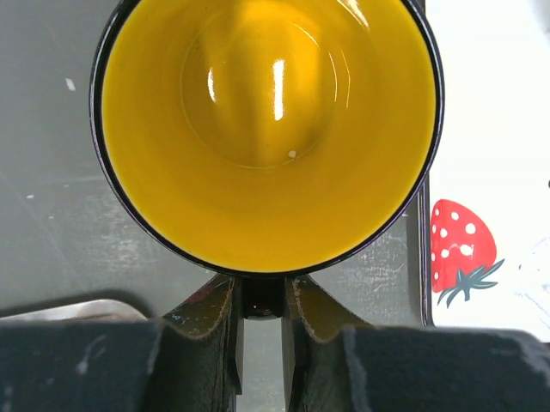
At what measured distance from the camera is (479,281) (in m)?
0.252

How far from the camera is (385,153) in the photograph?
0.107m

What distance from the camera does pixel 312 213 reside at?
0.117m

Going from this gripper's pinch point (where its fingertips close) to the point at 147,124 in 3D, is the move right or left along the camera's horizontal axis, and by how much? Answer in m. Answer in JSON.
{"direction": "left", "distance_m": 0.037}

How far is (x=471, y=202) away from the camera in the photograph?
0.772 feet

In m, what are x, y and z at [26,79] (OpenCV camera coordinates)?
(-0.166, -0.087, 0.223)

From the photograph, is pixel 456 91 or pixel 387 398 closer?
pixel 387 398

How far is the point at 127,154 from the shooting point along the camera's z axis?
0.306 ft

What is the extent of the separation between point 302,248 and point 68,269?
0.235m

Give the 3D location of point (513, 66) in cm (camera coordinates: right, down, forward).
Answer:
(15.1, -9.0, 21.0)

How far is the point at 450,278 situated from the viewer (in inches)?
9.86

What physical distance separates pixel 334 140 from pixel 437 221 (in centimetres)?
13.9

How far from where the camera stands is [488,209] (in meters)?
0.237

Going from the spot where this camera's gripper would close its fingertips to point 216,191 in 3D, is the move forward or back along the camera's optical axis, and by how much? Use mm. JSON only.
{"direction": "back", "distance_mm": 23}

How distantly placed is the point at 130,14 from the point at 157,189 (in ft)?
0.153

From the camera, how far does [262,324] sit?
27.2 cm

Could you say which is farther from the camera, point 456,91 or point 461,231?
point 461,231

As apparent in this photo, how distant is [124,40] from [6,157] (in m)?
0.222

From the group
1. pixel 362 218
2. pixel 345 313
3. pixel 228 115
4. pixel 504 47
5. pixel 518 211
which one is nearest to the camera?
pixel 345 313

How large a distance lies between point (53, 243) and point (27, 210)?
0.030 m

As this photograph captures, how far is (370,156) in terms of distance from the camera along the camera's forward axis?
0.114m

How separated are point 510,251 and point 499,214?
3.2cm

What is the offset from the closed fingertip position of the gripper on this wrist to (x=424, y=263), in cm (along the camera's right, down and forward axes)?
(11.5, 2.1, 10.0)

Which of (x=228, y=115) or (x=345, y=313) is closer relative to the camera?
(x=345, y=313)

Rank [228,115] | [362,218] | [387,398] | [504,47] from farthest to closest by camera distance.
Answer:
1. [504,47]
2. [228,115]
3. [362,218]
4. [387,398]

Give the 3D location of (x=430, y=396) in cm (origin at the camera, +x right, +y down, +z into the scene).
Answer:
(1.4, 1.7, 3.0)

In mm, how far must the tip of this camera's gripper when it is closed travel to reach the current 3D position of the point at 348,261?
122
